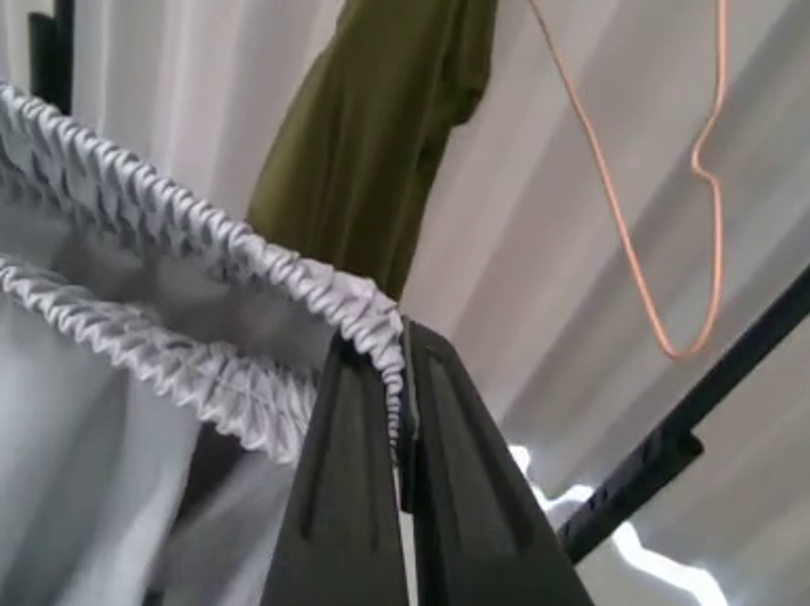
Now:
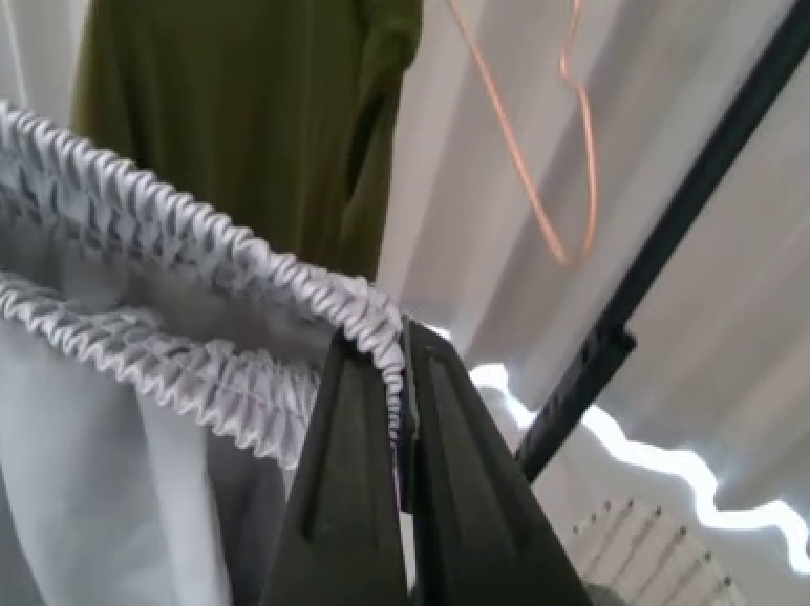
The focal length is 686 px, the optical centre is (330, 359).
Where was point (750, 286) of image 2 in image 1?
[796, 412]
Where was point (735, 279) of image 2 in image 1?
[782, 403]
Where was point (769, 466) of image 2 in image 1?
[787, 600]
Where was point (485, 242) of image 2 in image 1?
[532, 321]
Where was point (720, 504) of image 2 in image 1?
out of view
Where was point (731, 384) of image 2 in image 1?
[760, 508]
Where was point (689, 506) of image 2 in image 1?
out of view
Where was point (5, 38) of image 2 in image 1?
[99, 46]
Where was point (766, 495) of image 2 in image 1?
out of view
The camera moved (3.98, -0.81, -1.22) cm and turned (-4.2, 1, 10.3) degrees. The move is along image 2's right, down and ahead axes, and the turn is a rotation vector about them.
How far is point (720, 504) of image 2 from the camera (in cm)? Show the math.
Match in image 1: out of view, so can't triangulate
Estimated depth ≈ 136.6 cm
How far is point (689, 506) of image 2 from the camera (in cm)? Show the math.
Match in image 1: out of view, so can't triangulate
Estimated depth ≈ 137.0 cm
